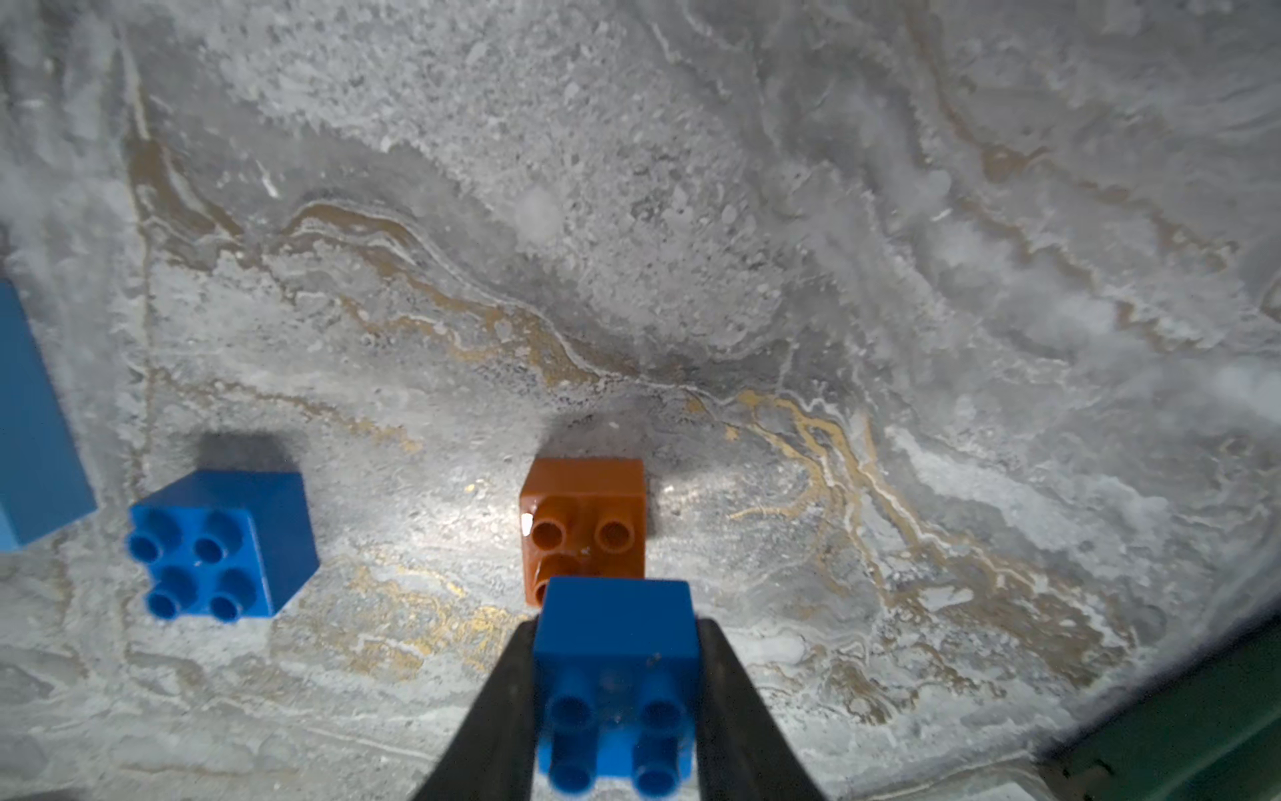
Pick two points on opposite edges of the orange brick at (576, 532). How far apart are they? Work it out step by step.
Physical size ≈ 3.1 cm
Edge pixels: (522, 532), (646, 532)
Size in pixels = 646 − 522 = 124 px
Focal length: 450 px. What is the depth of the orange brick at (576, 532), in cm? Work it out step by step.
Depth = focal length × physical size ÷ size in pixels = 450 × 3.1 ÷ 124 = 11.2 cm
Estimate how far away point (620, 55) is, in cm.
10.2
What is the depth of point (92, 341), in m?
0.121
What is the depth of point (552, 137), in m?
0.107
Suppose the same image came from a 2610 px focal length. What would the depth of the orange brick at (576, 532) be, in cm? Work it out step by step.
Depth = focal length × physical size ÷ size in pixels = 2610 × 3.1 ÷ 124 = 65.2 cm
